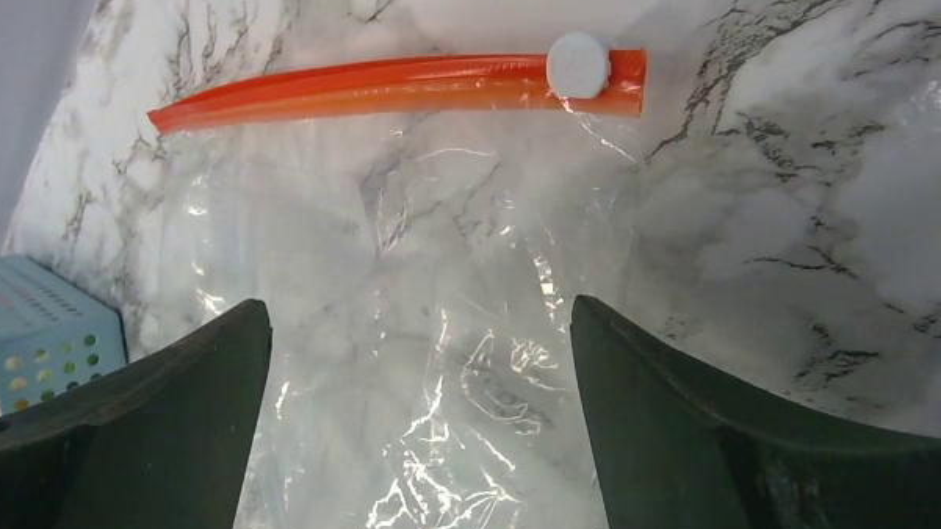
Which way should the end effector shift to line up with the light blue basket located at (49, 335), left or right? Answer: left
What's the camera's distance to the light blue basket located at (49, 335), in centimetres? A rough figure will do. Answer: 41
